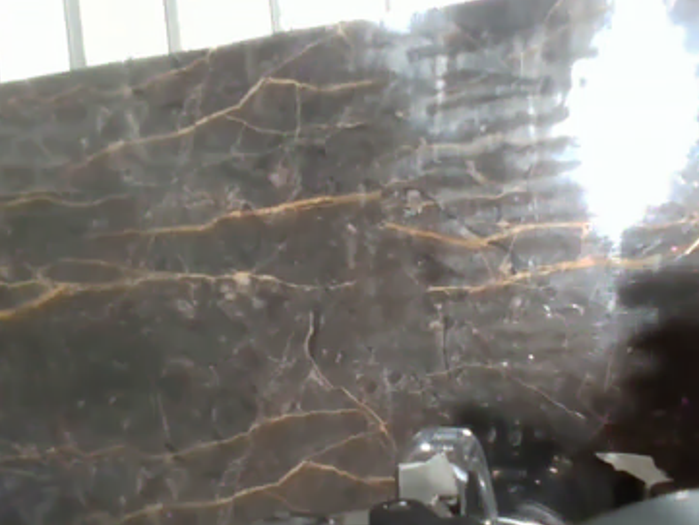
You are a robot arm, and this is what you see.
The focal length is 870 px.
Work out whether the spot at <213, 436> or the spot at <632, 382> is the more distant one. The spot at <213, 436>.
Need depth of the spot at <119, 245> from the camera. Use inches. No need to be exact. The camera is 14 inches from the spot at <119, 245>.
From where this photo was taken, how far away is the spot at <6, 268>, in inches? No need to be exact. Depth: 15 inches.
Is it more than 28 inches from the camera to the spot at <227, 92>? no
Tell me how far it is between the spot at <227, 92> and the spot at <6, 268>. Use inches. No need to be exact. Approximately 5 inches.
